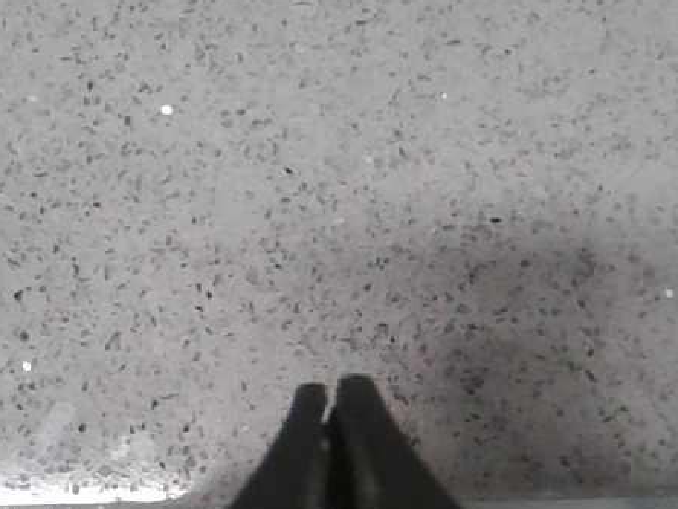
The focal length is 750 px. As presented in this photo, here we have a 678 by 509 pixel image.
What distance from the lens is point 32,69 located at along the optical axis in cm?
21.5

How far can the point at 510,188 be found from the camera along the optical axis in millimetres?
217

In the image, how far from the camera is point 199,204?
0.210 m

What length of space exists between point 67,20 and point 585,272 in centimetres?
16.6

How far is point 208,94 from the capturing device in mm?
217

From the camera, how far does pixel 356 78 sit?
0.724 feet

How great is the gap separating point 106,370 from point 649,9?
0.192m

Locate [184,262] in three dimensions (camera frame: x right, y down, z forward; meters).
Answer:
(-0.043, 0.002, 0.207)

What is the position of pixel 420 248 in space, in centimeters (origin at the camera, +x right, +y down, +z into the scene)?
(2.3, -0.2, 21.2)

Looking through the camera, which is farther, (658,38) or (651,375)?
(658,38)

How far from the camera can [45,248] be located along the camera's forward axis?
0.205 m

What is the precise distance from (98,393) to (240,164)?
7.3 cm

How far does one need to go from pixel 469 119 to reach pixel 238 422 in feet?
0.354

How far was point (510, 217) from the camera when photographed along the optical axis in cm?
21.5

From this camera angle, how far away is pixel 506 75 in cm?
22.4

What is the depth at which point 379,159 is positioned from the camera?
0.216 metres

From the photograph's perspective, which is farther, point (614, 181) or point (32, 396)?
point (614, 181)

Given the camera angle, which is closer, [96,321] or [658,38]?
[96,321]

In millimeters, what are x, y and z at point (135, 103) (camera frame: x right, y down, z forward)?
(-59, -43, 215)

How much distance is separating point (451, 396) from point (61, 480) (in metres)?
0.103

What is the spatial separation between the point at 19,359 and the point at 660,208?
182 millimetres
